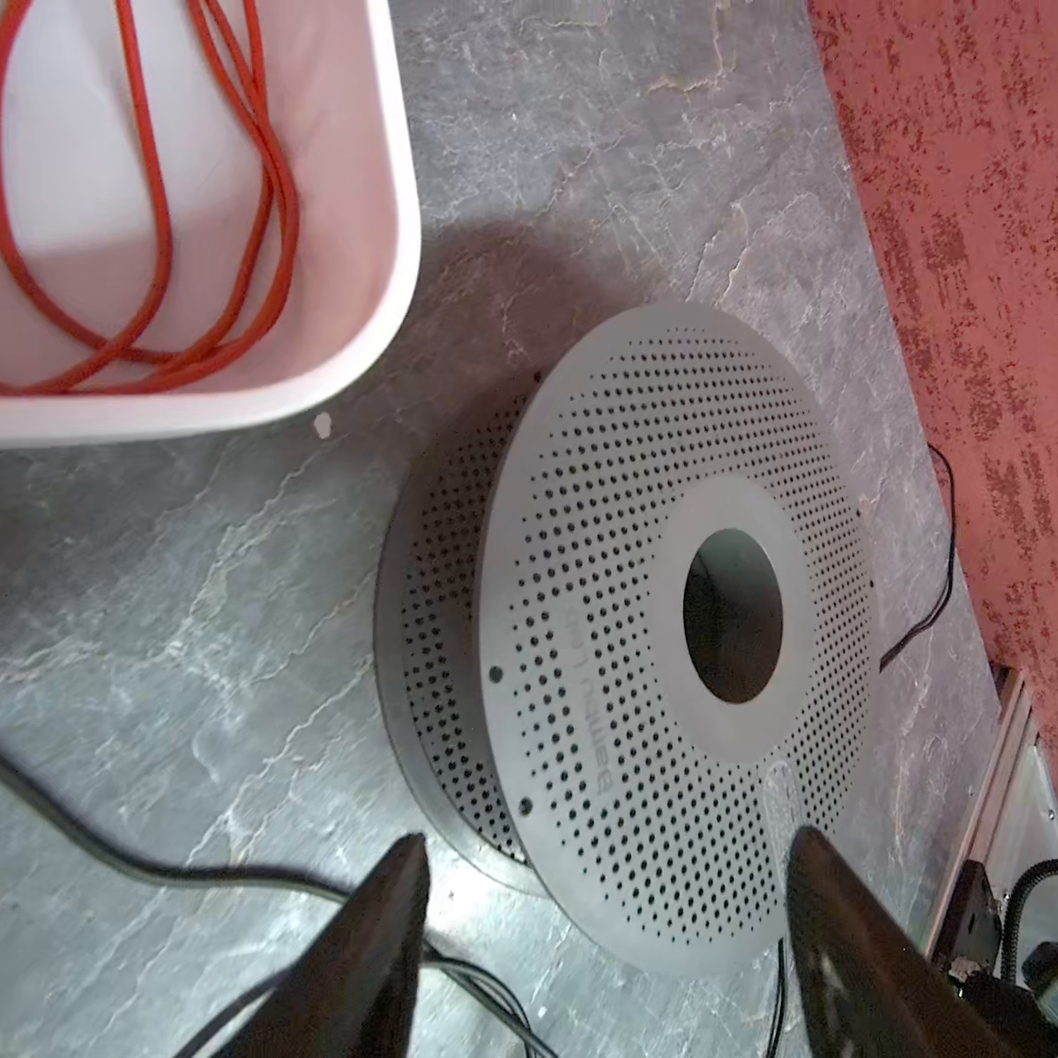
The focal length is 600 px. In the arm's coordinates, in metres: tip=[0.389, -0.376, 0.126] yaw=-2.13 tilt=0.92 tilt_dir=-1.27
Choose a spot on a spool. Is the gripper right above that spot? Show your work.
Spool: pixel (639, 642)
Where the gripper would land: (353, 765)
Offset right in the picture ~ 0.054 m
Offset up in the picture ~ 0.034 m
Picture right, in the arm's axes = (cos(yaw), sin(yaw)) = (cos(-2.13), sin(-2.13)) = (-0.531, -0.848)
Picture up, in the arm's axes = (-sin(yaw), cos(yaw)) = (0.848, -0.531)
Move = offset right * picture right + offset up * picture up = 0.054 * (-0.531, -0.848) + 0.034 * (0.848, -0.531) = (0.000, -0.064) m
Target = tip + move = (0.389, -0.376) + (0.000, -0.064) = (0.389, -0.440) m
Distance to move = sqrt(0.000**2 + (-0.064)**2) = 0.064 m
Lined up (within 0.02 m)? 0.064 >= 0.02, so no
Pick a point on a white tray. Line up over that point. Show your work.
White tray: pixel (399, 230)
Where the gripper would land: (353, 765)
Offset right in the picture ~ -0.022 m (measured in the arm's xy plane; from this camera angle, the point appears right of the landing spot)
Offset up in the picture ~ 0.118 m
Picture right, in the arm's axes = (cos(yaw), sin(yaw)) = (cos(-2.13), sin(-2.13)) = (-0.531, -0.848)
Picture up, in the arm's axes = (-sin(yaw), cos(yaw)) = (0.848, -0.531)
Move = offset right * picture right + offset up * picture up = -0.022 * (-0.531, -0.848) + 0.118 * (0.848, -0.531) = (0.112, -0.044) m
Target = tip + move = (0.389, -0.376) + (0.112, -0.044) = (0.501, -0.420) m
Distance to move = sqrt(0.112**2 + (-0.044)**2) = 0.120 m
Lined up to begin with (within 0.02 m)? 0.120 >= 0.02, so no
